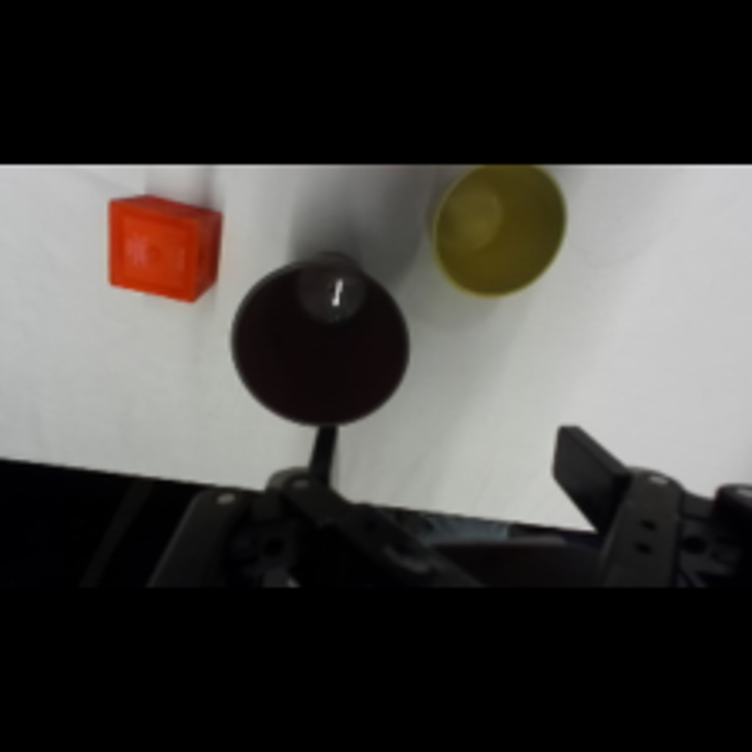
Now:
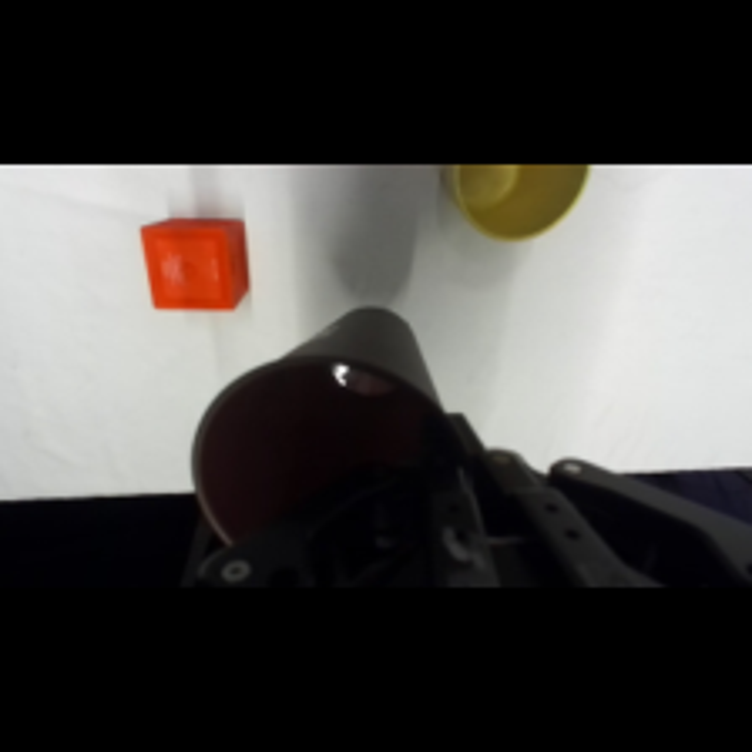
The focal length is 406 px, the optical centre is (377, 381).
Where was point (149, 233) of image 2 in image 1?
[118, 208]
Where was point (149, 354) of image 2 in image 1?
[99, 326]
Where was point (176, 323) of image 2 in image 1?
[133, 302]
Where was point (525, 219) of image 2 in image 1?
[495, 273]
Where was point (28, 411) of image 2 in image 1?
out of view
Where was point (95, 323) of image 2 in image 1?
[46, 285]
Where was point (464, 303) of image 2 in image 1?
[428, 338]
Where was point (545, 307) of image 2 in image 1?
[503, 355]
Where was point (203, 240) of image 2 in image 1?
[173, 227]
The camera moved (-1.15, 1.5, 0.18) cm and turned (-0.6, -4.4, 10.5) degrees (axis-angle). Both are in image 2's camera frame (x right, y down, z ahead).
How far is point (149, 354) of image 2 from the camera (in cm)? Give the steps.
Match in image 1: (99, 326)
Lens distortion: small
With the camera's turn undone = (99, 326) rotated by (0.6, 4.4, -10.5) degrees = (137, 371)
Disparity in y = 371 - 354 = 17 px
Pixels from centre = 371 - 381 = -10 px
Depth = (focal length · move down - pixels from centre · move ahead) / disparity = (406 · 1.5 - (-10) · 0.18) / 17 = (609 - (-1.8)) / 17 = 610.8 / 17 = 35.9 cm
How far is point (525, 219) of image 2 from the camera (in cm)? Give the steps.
Match in image 1: (495, 273)
Lens distortion: small
With the camera's turn undone = (495, 273) rotated by (0.6, 4.4, -10.5) degrees = (507, 243)
Disparity in y = 243 - 219 = 24 px
Pixels from centre = 243 - 381 = -138 px
Depth = (focal length · move down - pixels from centre · move ahead) / disparity = (406 · 1.5 - (-138) · 0.18) / 24 = (609 - (-24.84)) / 24 = 633.84 / 24 = 26.4 cm
